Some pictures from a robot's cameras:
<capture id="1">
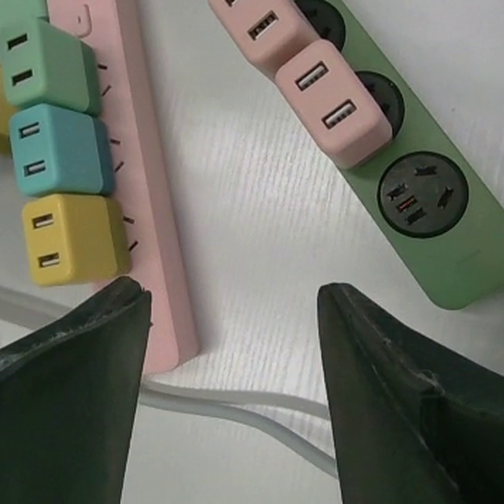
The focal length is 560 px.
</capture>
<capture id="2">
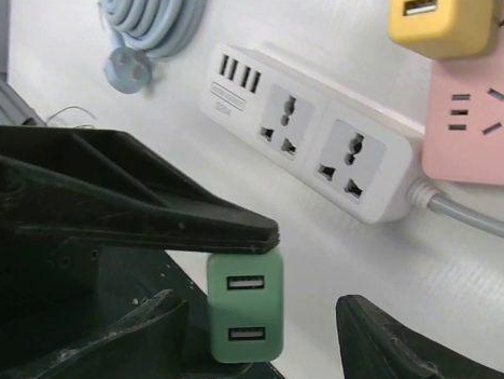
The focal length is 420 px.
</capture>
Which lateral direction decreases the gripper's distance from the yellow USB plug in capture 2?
right
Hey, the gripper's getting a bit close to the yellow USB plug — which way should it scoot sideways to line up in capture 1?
left
